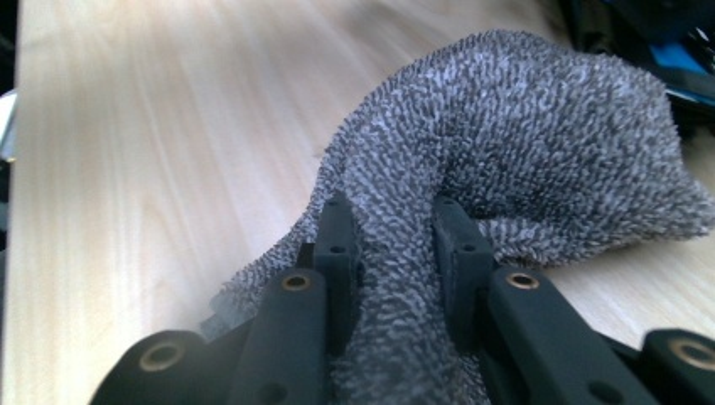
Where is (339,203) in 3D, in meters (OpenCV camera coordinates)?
(-0.004, 0.000, 0.094)

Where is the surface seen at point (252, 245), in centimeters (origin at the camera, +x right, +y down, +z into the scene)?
(-4.1, 1.7, 14.4)

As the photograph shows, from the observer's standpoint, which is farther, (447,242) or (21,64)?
(21,64)

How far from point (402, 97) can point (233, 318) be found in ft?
0.251

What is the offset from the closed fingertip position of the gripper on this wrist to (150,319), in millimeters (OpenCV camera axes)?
(-88, 39, 28)

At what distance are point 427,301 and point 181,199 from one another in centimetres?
13.0

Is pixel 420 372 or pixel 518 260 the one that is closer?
pixel 420 372

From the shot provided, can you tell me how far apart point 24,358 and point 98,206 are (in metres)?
0.067

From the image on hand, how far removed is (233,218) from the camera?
15.2 centimetres

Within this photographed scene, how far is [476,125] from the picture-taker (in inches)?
3.52

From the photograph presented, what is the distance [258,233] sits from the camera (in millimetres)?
146

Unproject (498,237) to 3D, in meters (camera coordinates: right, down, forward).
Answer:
(0.036, 0.009, 0.092)

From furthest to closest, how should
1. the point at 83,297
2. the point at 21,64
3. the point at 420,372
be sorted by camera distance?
the point at 21,64
the point at 83,297
the point at 420,372

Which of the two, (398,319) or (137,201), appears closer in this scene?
(398,319)

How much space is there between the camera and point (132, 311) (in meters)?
0.144

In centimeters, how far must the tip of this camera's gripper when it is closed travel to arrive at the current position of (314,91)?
9.0

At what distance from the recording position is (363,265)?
8.1 cm

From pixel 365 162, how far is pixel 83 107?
0.210 m

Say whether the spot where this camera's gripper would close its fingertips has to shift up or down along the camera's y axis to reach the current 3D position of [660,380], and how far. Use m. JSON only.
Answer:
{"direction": "down", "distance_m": 0.019}

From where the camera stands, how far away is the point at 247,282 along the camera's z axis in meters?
0.109

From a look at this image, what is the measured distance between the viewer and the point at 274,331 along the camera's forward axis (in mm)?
56

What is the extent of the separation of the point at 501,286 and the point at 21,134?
0.281m

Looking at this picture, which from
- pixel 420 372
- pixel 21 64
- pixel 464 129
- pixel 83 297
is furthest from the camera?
pixel 21 64

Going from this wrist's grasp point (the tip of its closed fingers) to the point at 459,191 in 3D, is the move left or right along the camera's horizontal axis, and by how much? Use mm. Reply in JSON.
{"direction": "right", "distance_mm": 17}

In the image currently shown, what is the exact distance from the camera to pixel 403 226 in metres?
0.084

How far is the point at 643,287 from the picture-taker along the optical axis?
10.6cm

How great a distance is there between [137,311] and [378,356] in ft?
0.389
